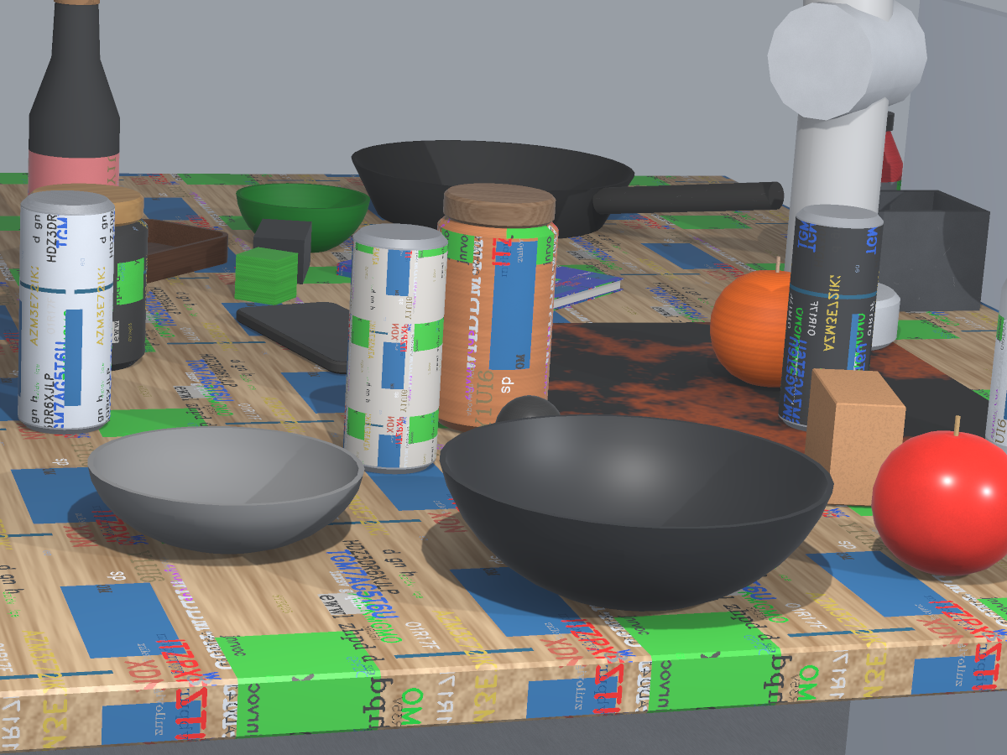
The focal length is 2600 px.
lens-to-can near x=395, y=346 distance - 143 cm.
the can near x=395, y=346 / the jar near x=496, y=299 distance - 10 cm.
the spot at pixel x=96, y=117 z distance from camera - 171 cm.
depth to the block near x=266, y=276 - 184 cm.
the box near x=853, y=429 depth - 143 cm.
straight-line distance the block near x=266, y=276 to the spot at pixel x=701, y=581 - 69 cm.
